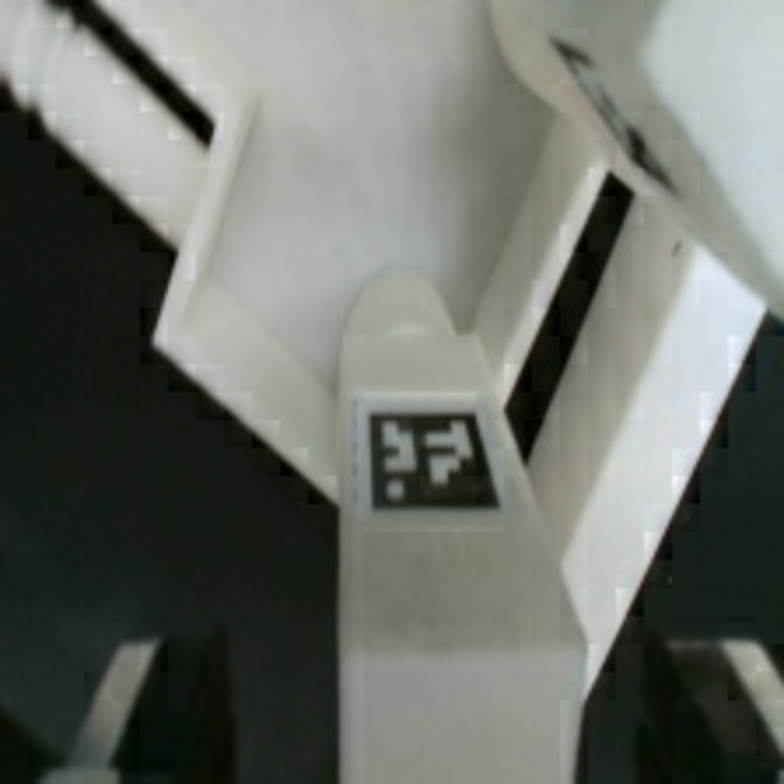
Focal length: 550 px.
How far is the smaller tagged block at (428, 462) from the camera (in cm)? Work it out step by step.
Physical size ~ 1.9 cm
Opposite edges: (372, 462), (488, 462)
Size in pixels = 488 - 372 = 116 px
Distance from the camera = focal length * physical size / size in pixels = 550 * 1.9 / 116 = 9.0 cm
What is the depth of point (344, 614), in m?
0.068
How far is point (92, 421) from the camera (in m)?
0.149
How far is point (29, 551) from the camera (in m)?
0.155
